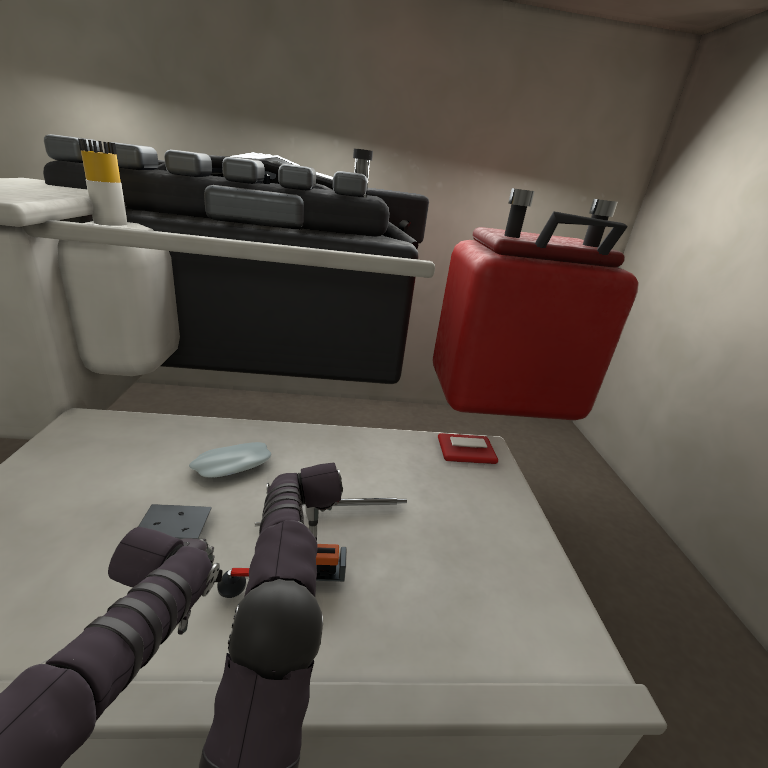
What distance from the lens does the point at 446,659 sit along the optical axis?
1006 millimetres

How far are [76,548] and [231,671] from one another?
3.403 feet

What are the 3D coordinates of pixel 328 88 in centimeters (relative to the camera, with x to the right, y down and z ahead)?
(-34.1, -181.5, 258.0)

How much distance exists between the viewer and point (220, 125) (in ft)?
8.650

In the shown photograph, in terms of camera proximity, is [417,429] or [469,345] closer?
[469,345]

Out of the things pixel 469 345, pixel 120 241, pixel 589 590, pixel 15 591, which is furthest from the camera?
pixel 589 590

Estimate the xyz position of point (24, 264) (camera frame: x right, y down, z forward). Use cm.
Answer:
(-124.6, -41.4, 145.6)

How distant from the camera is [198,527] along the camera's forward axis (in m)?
1.232

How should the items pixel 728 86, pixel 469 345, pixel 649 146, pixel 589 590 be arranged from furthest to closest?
pixel 649 146 → pixel 728 86 → pixel 589 590 → pixel 469 345

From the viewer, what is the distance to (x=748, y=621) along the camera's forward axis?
2.008 metres

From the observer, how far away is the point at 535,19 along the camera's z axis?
2.482m

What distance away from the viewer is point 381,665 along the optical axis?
3.205 feet

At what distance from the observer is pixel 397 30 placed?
2470 mm

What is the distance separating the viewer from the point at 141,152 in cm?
185.9

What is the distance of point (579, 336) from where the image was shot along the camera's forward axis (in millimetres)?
1878

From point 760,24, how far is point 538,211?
1.338 meters

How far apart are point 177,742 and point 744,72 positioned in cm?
365.0

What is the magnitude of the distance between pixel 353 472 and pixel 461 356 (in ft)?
2.431

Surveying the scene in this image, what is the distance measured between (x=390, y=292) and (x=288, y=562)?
5.445 ft

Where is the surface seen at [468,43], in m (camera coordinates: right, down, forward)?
(0.506, -2.040, 2.517)

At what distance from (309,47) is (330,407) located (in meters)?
2.364

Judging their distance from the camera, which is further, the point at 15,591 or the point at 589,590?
the point at 589,590

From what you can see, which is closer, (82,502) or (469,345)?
(82,502)
